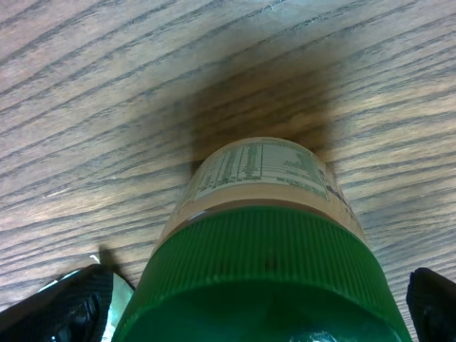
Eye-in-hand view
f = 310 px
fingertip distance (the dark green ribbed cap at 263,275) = 3.5 centimetres
